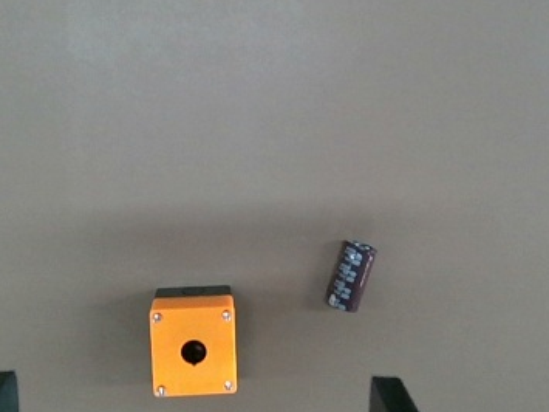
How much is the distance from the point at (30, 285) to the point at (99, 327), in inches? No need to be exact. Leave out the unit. 3
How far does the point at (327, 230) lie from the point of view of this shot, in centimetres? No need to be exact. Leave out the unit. 58
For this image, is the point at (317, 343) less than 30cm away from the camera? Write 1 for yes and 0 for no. 0
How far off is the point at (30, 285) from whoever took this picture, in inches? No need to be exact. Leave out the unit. 22
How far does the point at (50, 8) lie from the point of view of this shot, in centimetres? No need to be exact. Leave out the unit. 51
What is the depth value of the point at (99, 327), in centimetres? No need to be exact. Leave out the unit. 57
